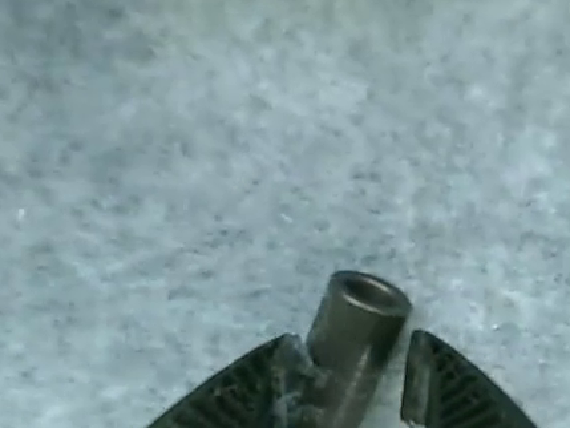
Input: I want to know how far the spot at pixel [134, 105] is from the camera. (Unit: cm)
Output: 13.7 centimeters.
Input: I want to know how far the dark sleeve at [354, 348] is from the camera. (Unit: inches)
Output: 4.4 inches.
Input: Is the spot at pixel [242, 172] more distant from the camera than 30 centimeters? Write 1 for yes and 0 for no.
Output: 0
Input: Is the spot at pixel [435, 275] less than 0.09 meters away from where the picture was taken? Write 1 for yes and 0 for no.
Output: 0
